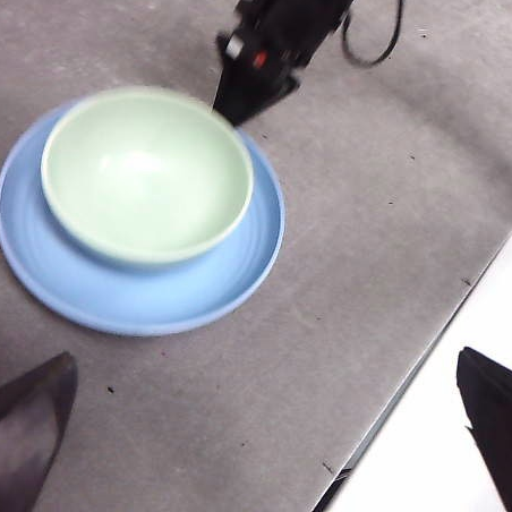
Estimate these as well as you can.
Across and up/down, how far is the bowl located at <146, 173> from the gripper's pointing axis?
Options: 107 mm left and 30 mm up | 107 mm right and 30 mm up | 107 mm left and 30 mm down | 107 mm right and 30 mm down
107 mm left and 30 mm down

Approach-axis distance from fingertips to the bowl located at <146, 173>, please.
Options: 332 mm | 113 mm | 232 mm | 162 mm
332 mm

